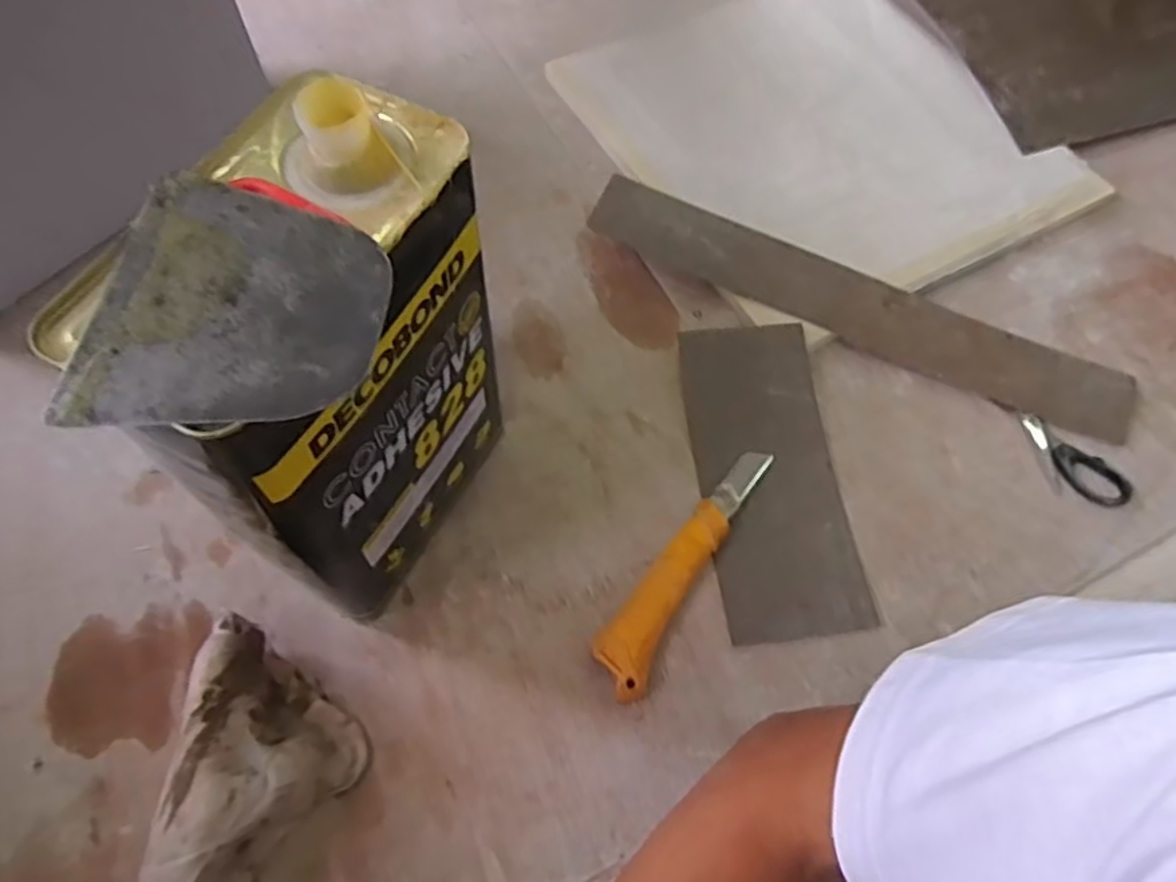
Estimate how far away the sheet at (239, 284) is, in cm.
26.8
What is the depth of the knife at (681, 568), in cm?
47.5
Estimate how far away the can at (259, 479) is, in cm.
38.4
